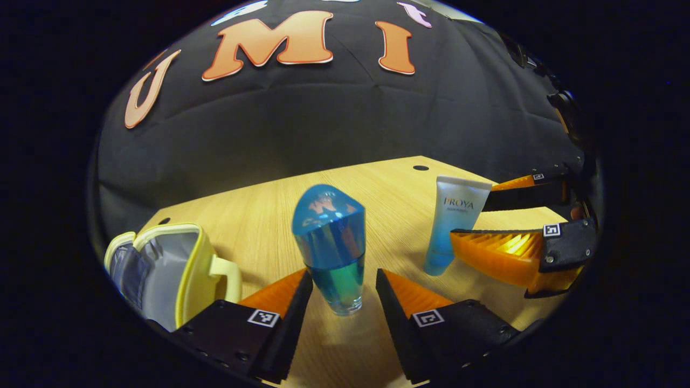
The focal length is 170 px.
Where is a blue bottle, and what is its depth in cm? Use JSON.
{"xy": [329, 246], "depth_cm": 8.6}
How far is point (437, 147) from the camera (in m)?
0.672
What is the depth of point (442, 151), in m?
0.695
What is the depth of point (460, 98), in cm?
55.6
